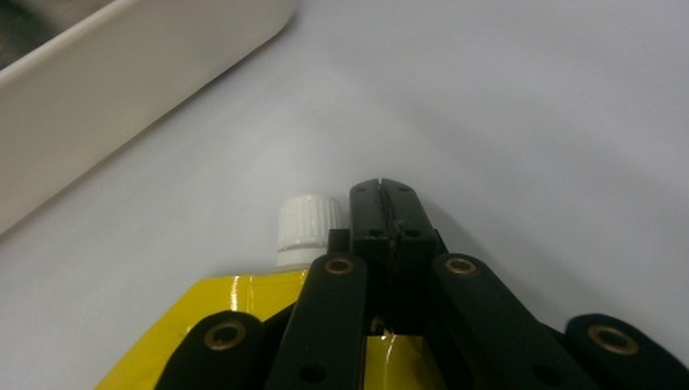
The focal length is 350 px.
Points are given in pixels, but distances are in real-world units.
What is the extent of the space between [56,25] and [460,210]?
0.132 meters

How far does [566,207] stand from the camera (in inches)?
4.31

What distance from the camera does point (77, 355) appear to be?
0.111 m

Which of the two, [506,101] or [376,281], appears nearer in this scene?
[376,281]

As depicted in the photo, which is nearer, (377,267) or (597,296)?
(377,267)

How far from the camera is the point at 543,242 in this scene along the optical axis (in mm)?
106

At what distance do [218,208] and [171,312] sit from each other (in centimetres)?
4.5

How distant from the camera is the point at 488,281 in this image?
6.7 cm

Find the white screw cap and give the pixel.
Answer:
(306, 223)

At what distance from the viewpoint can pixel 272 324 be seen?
6.4 cm

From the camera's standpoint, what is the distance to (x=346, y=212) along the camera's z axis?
0.371ft

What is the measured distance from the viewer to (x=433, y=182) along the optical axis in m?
0.119

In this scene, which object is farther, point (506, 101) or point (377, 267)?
point (506, 101)

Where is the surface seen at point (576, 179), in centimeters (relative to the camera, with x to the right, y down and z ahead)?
(7.5, -0.5, 11.3)

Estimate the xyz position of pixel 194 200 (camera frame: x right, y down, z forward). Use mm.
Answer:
(-54, 2, 128)

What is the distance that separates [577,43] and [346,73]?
89 mm

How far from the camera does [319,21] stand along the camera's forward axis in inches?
6.17
